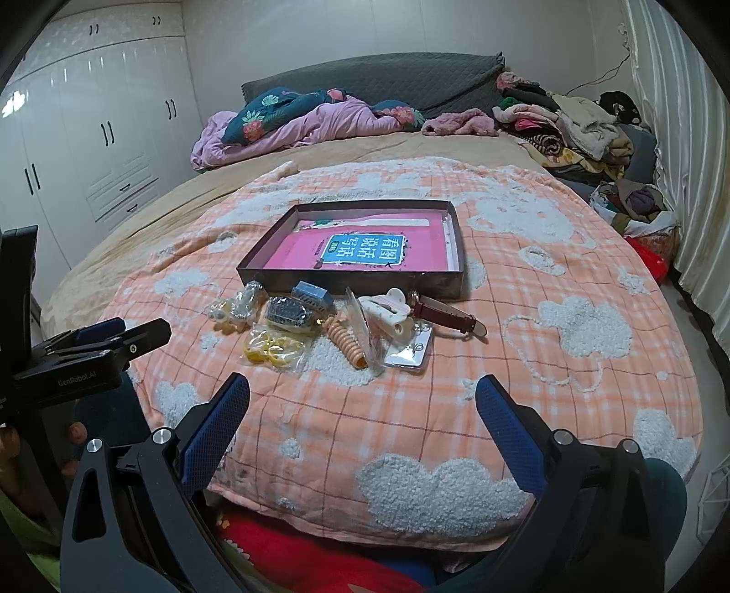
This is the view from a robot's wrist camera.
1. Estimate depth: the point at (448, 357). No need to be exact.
roughly 27 cm
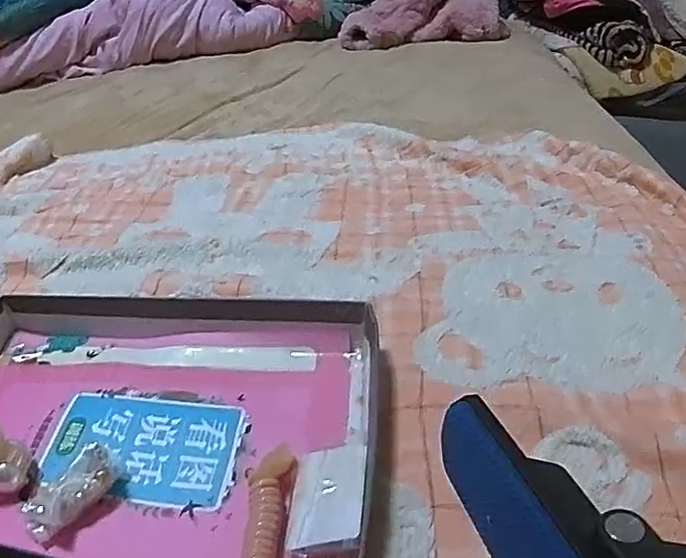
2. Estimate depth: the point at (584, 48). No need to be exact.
roughly 141 cm
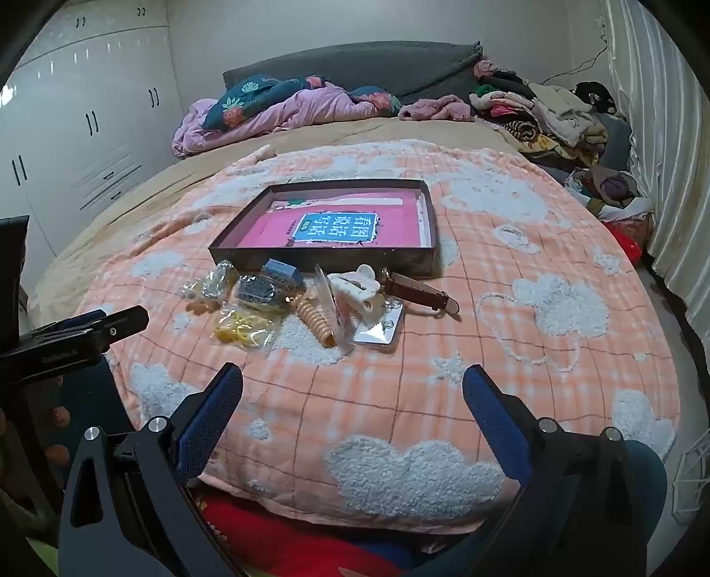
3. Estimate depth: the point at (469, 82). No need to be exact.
roughly 144 cm
